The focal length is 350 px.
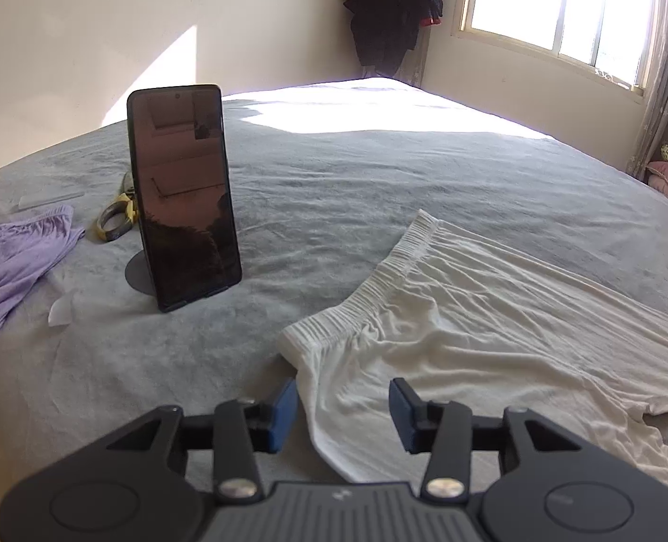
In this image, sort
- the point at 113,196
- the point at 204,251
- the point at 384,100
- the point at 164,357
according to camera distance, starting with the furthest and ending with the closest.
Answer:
1. the point at 384,100
2. the point at 113,196
3. the point at 204,251
4. the point at 164,357

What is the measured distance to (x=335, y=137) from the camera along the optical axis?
2.051ft

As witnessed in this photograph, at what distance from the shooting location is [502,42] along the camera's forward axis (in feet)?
6.183

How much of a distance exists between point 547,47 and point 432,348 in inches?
105.46

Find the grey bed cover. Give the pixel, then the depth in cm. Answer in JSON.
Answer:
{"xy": [344, 181], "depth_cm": 45.1}

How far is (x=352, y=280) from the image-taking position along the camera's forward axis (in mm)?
281

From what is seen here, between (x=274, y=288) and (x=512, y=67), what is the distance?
2.540 m

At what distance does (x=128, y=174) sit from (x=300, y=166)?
261 mm

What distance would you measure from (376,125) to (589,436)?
2.405 feet

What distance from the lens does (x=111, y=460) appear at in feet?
0.191

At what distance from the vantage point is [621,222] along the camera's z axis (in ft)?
1.758

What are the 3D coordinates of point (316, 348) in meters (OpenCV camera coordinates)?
(-0.010, 0.046, 0.205)

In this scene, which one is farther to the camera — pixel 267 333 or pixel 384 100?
pixel 384 100

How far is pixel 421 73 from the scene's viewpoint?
2279mm

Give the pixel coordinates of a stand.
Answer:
[140, 273]

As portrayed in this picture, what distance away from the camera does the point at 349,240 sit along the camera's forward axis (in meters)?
0.332

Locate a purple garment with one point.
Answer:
[13, 260]

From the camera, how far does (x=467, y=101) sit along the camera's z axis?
2.212 m

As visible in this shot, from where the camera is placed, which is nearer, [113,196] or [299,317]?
[299,317]

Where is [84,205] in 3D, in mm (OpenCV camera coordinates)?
(-319, -91, 366)
